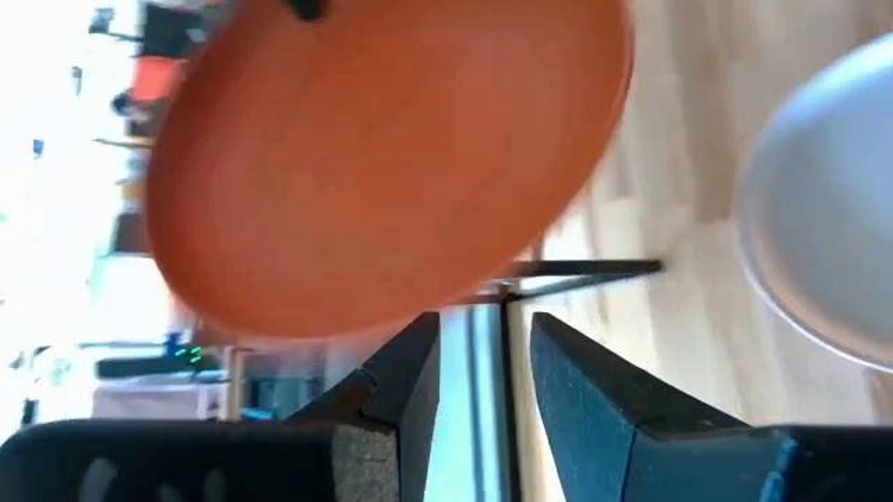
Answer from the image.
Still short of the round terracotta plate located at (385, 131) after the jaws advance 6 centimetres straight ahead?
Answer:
yes
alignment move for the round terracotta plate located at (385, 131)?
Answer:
Roughly 3.5 centimetres left and 4.0 centimetres up.
